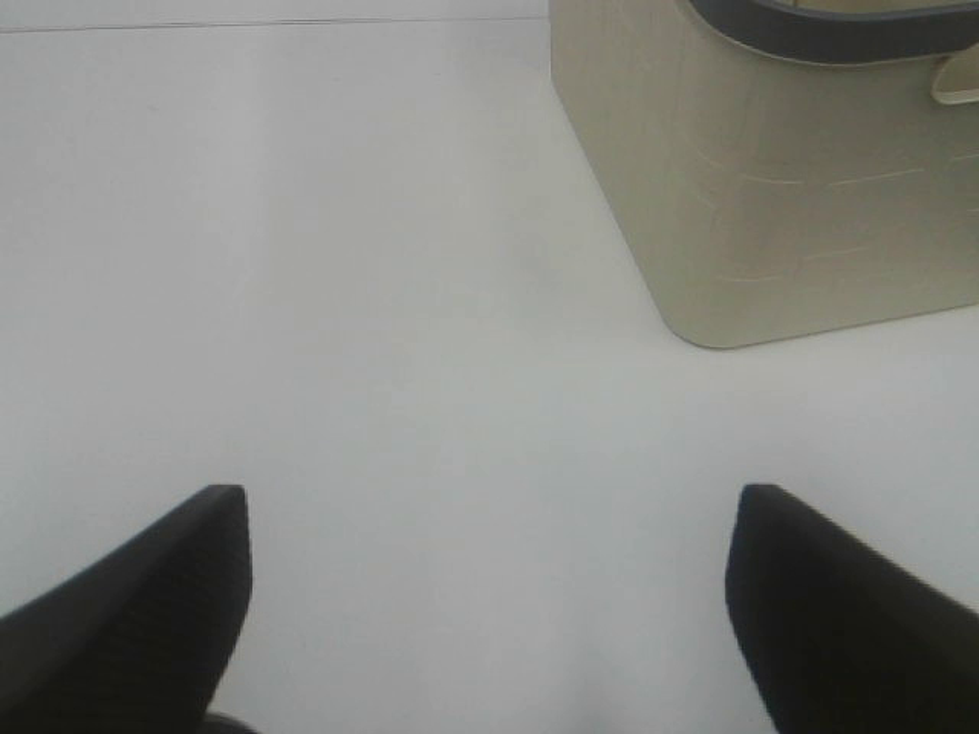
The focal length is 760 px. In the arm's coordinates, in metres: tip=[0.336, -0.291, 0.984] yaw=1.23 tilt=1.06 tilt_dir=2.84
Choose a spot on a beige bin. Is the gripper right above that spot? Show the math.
Beige bin: pixel (787, 168)
Going straight down, the gripper lands: below the picture
Gap right in the picture ≈ 0.126 m
Gap up in the picture ≈ 0.216 m
Picture right, in the arm's axes = (cos(yaw), sin(yaw)) = (cos(1.23), sin(1.23)) = (0.334, 0.942)
Picture up, in the arm's axes = (-sin(yaw), cos(yaw)) = (-0.942, 0.334)
Move = gap right × picture right + gap up × picture up = 0.126 × (0.334, 0.942) + 0.216 × (-0.942, 0.334) = (-0.161, 0.191) m
New position = tip + move = (0.336, -0.291) + (-0.161, 0.191) = (0.175, -0.100) m
Distance to move = √((-0.161)² + 0.191²) = 0.250 m
Lined up (within 0.02 m)? 0.250 ≥ 0.02, so no
